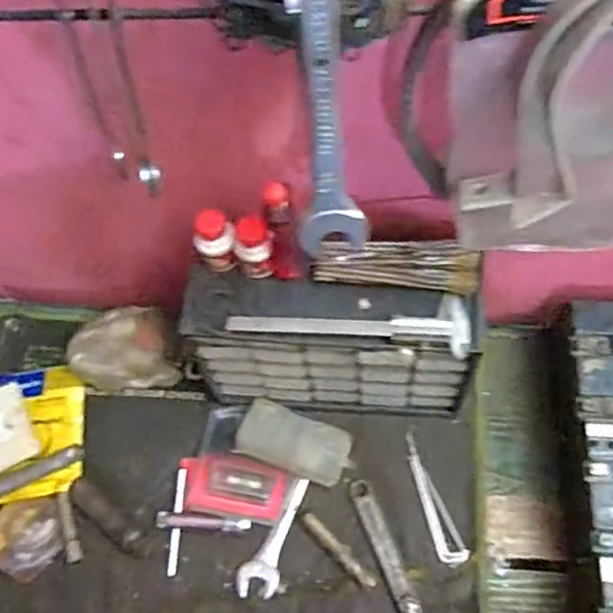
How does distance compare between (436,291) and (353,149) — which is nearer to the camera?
(436,291)

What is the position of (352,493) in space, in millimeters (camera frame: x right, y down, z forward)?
(53, 218, 763)

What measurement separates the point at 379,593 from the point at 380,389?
8.68 inches

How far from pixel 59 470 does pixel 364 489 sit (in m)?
0.370

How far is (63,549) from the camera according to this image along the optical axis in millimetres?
751

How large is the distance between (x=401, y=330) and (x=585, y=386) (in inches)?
9.22

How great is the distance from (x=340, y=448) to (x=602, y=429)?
28.8 centimetres

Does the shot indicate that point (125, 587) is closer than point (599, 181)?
No

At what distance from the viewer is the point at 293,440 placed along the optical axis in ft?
2.541

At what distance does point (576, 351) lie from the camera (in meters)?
0.729

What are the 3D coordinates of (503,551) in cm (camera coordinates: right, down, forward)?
(21.9, 27.2, 72.9)

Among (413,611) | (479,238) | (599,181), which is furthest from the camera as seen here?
(413,611)

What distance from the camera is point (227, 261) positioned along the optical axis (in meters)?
0.662

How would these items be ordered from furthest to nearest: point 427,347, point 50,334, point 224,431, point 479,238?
point 50,334
point 224,431
point 427,347
point 479,238

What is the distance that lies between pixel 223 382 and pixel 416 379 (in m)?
0.229

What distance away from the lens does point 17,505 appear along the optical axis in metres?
0.786

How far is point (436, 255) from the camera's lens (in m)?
0.638

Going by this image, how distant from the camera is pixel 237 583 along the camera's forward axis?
73.1 centimetres

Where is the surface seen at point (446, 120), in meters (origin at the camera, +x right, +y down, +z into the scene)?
(0.098, -0.131, 0.459)

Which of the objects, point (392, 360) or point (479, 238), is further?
point (392, 360)

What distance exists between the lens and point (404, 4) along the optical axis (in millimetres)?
413

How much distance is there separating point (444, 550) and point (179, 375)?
0.381 m

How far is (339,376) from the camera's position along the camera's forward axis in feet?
2.412
